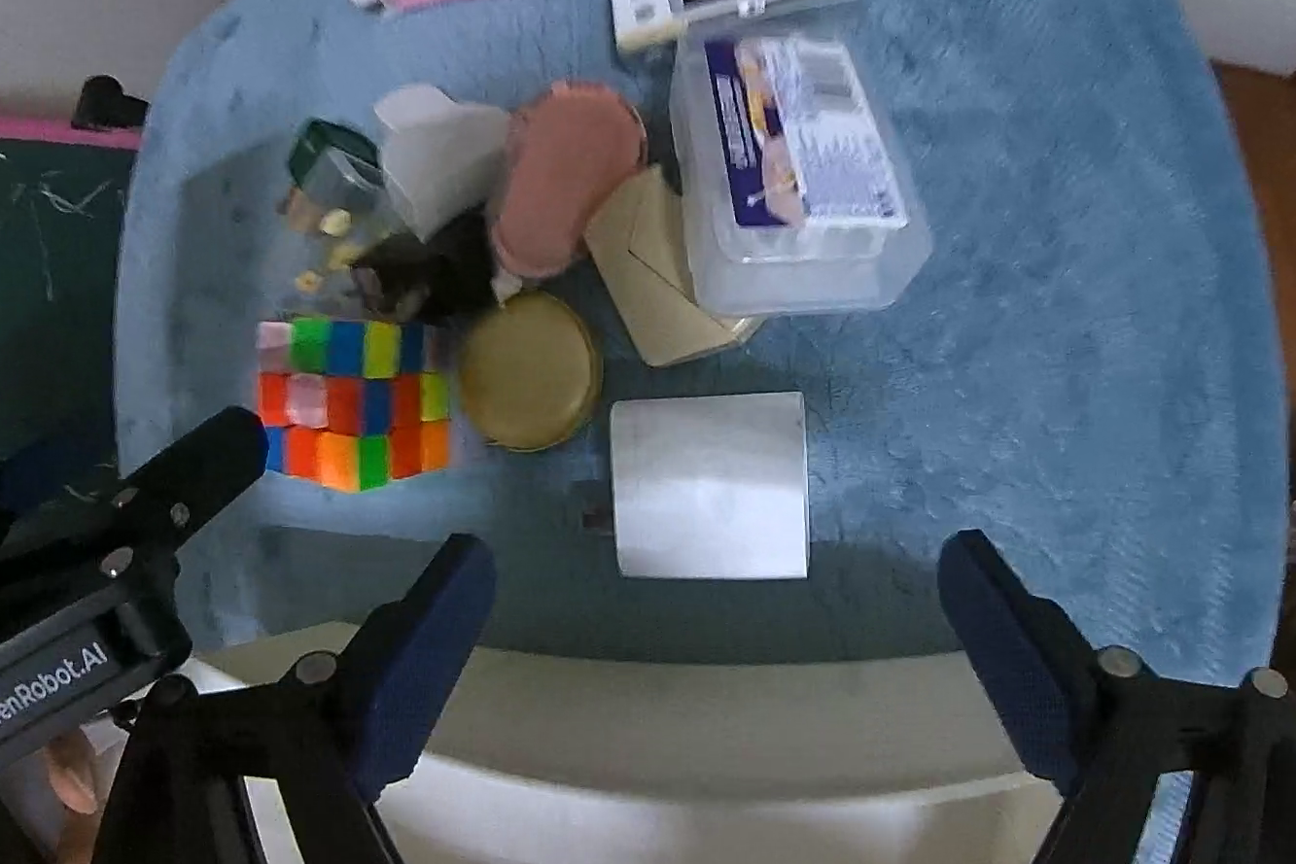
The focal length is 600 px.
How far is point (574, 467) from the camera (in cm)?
19.7
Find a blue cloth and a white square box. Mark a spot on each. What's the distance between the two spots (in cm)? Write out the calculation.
Blue cloth: at (1073, 385), depth ≈ 17.0 cm
White square box: at (706, 473), depth ≈ 16.1 cm
Gap in the image plane ≈ 12.0 cm
Depth gap = 17.0 − 16.1 = 0.9 cm
Total distance = √(gap in the image plane² + depth gap²) = √(12.0² + 0.9²) = 12.0 cm
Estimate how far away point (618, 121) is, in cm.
18.1
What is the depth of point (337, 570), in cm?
21.5
